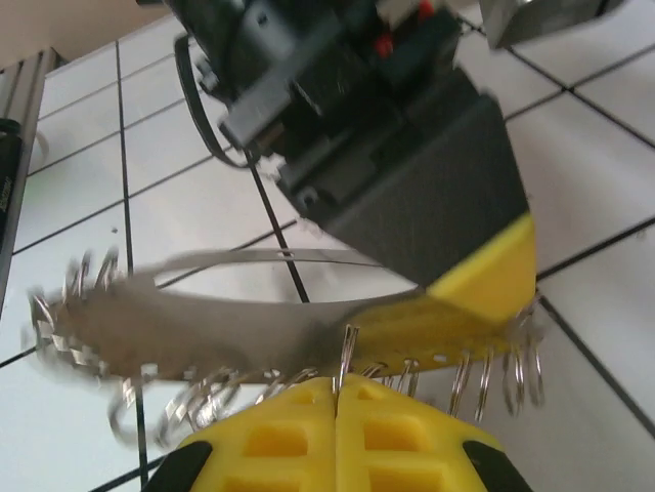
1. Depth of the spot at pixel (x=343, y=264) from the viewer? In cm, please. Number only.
22.2
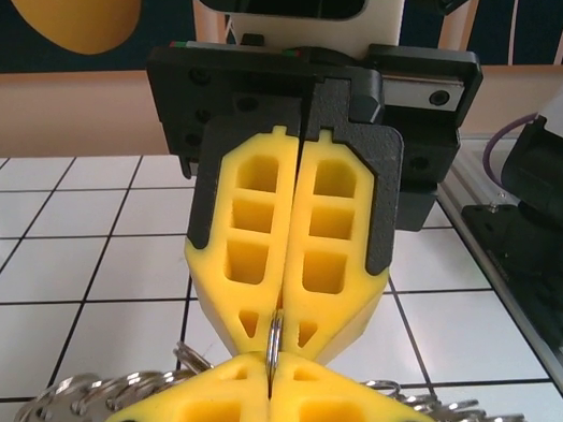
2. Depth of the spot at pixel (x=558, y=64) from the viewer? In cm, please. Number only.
65.5
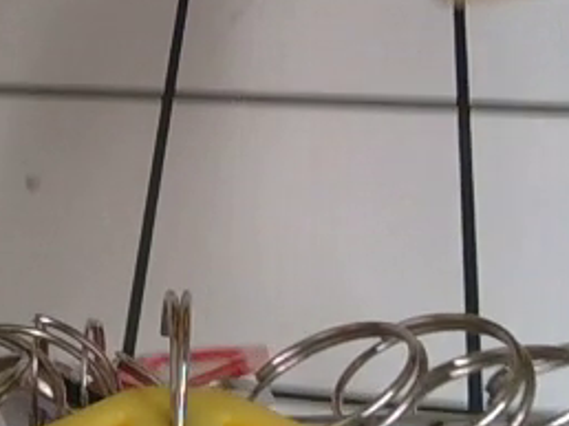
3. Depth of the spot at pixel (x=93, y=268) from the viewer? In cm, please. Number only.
27.8
